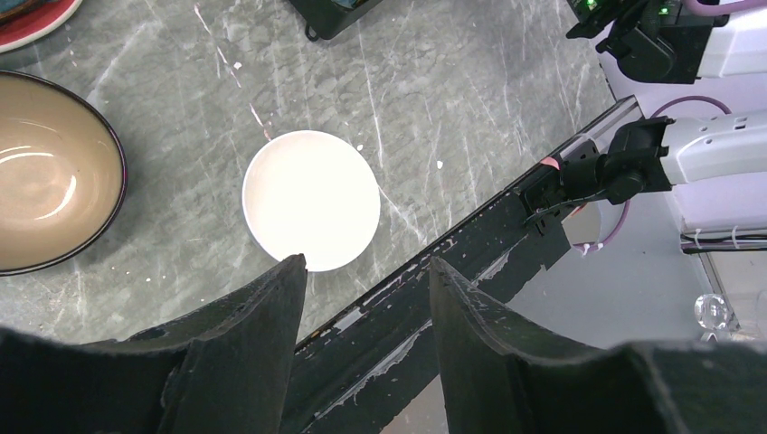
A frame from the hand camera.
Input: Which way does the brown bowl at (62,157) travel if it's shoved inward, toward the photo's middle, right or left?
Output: right
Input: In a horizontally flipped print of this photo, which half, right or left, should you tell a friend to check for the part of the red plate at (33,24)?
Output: right
